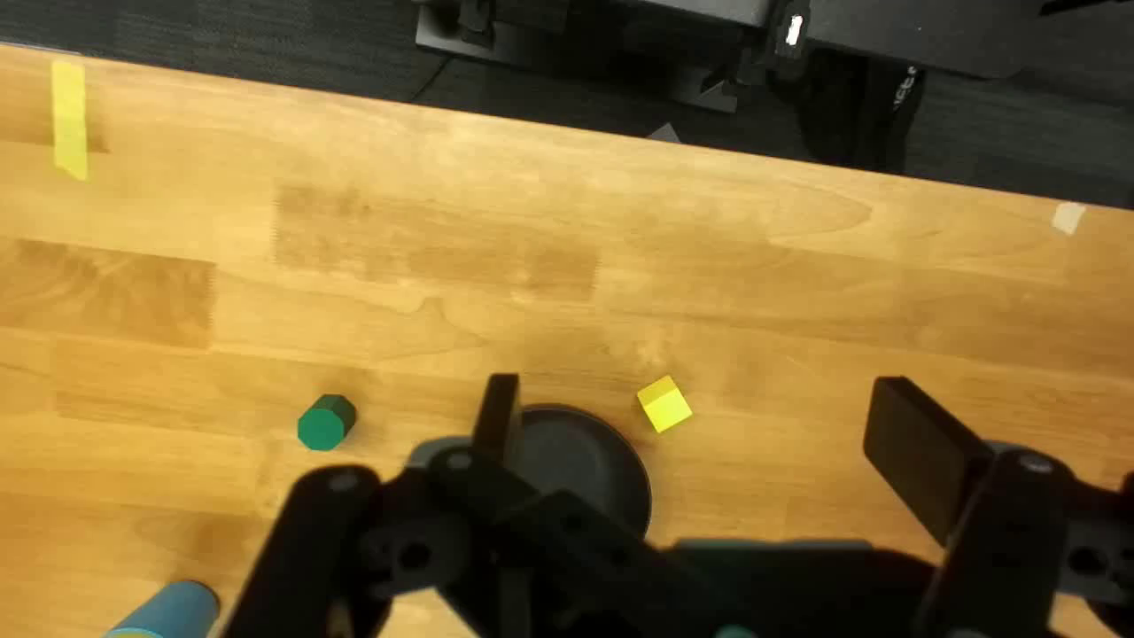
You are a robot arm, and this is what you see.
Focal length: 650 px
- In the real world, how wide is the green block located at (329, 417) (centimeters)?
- Around 5.0cm
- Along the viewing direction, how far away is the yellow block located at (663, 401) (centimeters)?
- Around 55.6cm
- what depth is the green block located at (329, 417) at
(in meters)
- Around 0.535m
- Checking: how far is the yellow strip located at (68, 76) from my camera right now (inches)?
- Around 20.1in
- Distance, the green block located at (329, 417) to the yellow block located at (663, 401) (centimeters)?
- Around 27.9cm
